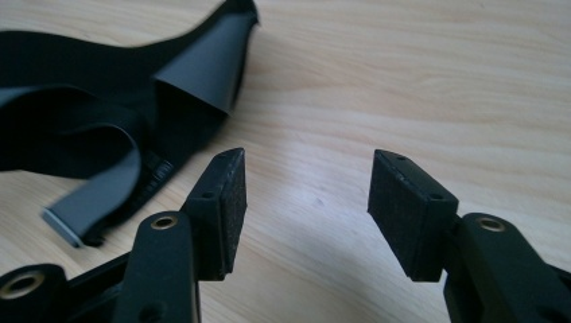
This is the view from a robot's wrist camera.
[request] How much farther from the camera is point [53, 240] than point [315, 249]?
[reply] 0.8in
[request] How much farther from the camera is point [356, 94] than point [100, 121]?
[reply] 1.4in
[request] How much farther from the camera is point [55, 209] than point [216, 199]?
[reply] 3.4in
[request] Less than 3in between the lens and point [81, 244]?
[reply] Nope
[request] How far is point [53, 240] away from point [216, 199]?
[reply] 5.5in
